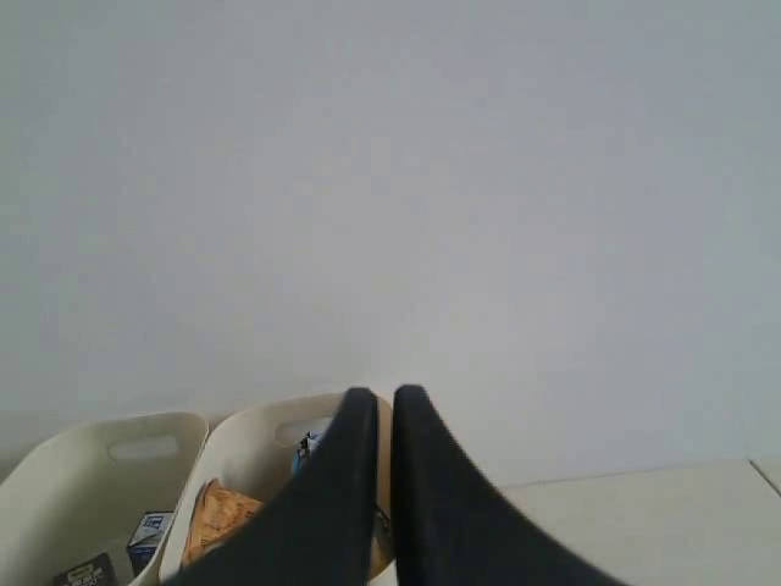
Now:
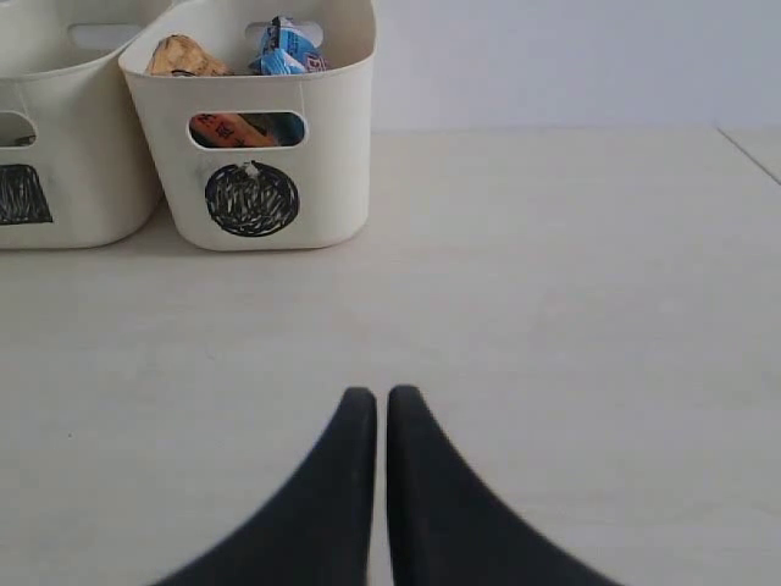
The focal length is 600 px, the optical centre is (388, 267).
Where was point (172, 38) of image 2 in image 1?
[208, 491]
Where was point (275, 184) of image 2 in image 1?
out of view
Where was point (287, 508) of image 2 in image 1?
on the gripper
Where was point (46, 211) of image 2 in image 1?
out of view
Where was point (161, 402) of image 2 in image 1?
out of view
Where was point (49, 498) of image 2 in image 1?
out of view
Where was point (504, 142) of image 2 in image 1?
[539, 503]
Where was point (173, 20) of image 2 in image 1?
[208, 457]
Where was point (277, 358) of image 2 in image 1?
out of view
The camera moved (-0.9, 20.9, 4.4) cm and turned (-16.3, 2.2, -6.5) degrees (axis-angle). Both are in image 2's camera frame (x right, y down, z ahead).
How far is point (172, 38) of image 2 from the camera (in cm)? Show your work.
In image 1: (208, 491)
Lens distortion: small
Without the rotation = (208, 491) rotated by (16.3, -2.2, 6.5) degrees = (180, 291)
Disparity in y = 291 - 38 = 253 px
Pixels from centre = 291 - 267 = 24 px
Depth = (focal length * move down - pixels from centre * move ahead) / disparity = (600 * 20.9 - 24 * 4.4) / 253 = (12540 - 105.6) / 253 = 12434.4 / 253 = 49.1 cm
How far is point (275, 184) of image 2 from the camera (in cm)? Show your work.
In image 1: out of view, so can't triangulate
Depth by eye ~ 43.7 cm
